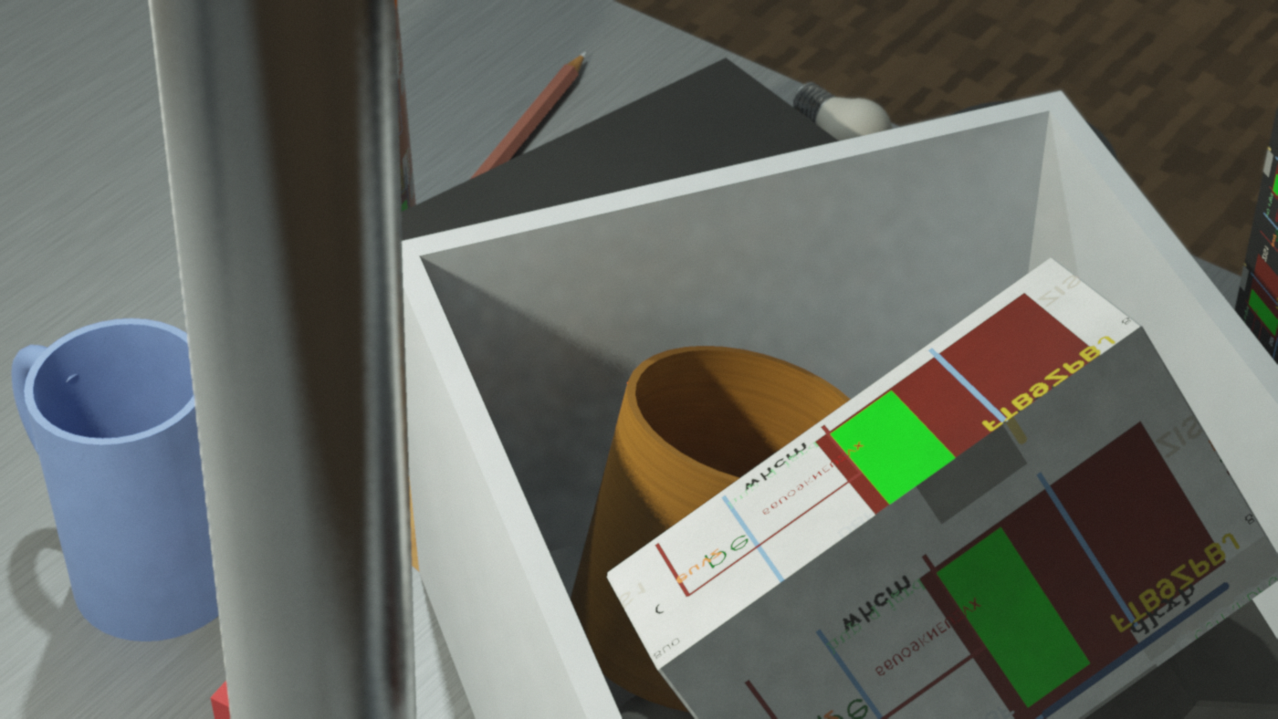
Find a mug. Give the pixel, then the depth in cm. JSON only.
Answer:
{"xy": [125, 483], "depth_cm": 89.4}

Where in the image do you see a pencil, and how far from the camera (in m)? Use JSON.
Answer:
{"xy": [532, 116], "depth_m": 1.178}

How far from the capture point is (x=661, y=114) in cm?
111.5

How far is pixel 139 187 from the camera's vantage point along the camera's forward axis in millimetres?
1156

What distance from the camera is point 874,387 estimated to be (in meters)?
0.72

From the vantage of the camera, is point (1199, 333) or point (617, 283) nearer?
point (1199, 333)

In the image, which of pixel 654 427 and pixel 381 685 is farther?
pixel 654 427

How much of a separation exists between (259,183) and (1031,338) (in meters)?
0.31

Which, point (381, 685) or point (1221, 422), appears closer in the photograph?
point (381, 685)

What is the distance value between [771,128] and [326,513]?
25.24 inches

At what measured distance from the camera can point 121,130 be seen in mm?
1187

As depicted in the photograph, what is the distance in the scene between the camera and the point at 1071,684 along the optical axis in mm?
698

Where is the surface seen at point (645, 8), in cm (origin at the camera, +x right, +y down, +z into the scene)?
(0.8, -38.7, 272.8)

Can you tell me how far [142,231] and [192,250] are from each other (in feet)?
2.28

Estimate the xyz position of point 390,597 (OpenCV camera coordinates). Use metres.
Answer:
(-0.053, 0.050, 0.523)

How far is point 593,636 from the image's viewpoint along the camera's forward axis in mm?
885

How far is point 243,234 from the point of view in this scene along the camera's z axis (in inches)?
17.38

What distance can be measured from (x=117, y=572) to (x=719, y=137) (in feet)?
1.12

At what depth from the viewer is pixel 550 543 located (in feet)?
3.21
